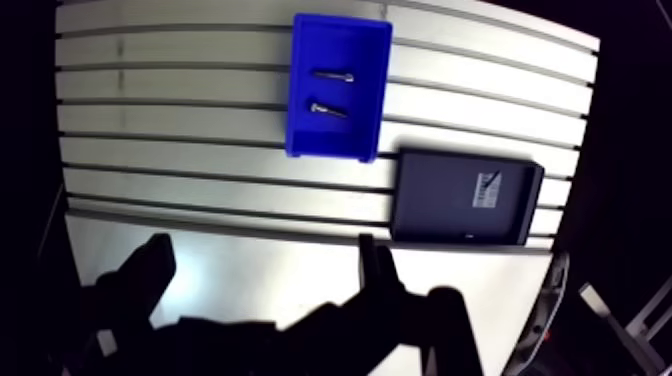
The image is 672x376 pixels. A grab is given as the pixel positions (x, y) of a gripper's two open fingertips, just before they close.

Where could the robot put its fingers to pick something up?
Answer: [[333, 90], [336, 61]]

